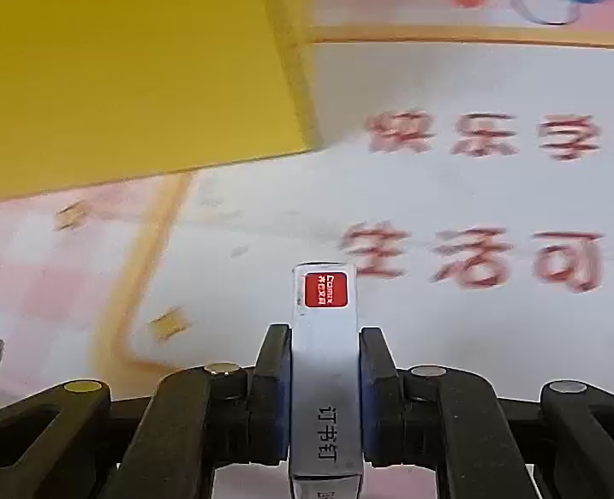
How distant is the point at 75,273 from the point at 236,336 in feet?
0.271

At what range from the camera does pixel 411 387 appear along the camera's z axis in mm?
100

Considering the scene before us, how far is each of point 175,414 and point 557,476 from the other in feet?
0.172

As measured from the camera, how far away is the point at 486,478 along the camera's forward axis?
6.8 centimetres

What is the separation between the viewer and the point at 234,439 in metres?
0.095

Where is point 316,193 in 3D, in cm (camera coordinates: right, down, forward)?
(0.4, -2.3, 26.3)

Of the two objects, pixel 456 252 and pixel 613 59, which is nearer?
pixel 456 252

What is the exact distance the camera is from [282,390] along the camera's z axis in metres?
0.105

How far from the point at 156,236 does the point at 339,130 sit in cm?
9.3

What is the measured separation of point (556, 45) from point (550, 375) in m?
0.173

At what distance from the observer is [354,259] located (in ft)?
0.788

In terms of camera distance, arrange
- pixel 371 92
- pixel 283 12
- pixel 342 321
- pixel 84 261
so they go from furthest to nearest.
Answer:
pixel 371 92 → pixel 84 261 → pixel 283 12 → pixel 342 321

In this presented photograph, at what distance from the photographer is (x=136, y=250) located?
0.867 ft

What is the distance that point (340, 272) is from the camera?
0.139m

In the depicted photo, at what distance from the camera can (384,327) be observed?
8.74 inches

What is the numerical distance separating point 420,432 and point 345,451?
0.064ft

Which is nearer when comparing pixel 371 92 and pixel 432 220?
pixel 432 220

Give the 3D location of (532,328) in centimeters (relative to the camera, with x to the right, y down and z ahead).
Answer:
(7.7, 2.8, 20.9)

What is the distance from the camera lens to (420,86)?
287 millimetres

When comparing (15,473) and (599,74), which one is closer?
(15,473)

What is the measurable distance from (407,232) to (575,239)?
0.064 m

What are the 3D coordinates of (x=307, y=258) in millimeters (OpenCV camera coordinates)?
(0, 3, 245)

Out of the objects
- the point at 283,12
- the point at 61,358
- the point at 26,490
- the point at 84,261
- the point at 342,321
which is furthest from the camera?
the point at 84,261
